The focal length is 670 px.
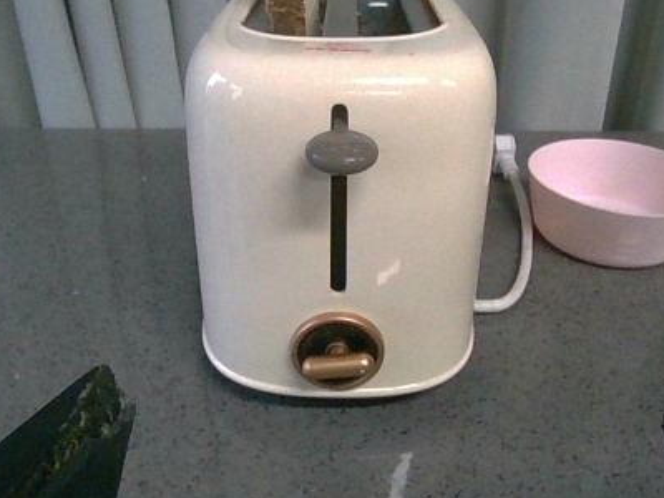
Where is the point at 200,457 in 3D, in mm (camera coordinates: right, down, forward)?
(-56, 89, 284)

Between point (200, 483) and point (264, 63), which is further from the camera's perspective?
point (200, 483)

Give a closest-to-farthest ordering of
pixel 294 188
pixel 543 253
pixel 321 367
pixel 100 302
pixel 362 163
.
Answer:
pixel 362 163 → pixel 294 188 → pixel 321 367 → pixel 100 302 → pixel 543 253

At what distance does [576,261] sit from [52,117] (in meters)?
0.48

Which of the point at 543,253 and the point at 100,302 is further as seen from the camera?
the point at 543,253

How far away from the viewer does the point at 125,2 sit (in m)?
0.56

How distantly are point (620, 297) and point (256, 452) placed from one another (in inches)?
9.18

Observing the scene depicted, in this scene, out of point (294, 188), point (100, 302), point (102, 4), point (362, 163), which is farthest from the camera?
point (102, 4)

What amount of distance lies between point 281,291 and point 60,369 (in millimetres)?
139

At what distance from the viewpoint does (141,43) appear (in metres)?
0.58

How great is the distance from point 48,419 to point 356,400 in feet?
0.79

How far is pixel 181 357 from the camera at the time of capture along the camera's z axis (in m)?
0.34

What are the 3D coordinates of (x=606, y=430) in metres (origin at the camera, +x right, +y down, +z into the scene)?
(0.124, 0.082, 0.300)

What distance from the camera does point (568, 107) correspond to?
61.5 cm

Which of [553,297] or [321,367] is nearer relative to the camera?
[321,367]

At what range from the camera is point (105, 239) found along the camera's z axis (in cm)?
44.3

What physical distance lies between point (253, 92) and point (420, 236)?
8.4cm

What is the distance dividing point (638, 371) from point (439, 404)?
0.350 ft

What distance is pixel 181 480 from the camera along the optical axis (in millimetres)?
274

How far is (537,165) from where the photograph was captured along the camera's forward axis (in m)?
0.46

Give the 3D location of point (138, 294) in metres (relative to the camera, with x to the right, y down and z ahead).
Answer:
(-0.114, 0.027, 0.389)

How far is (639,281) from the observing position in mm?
403

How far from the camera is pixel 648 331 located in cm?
36.2
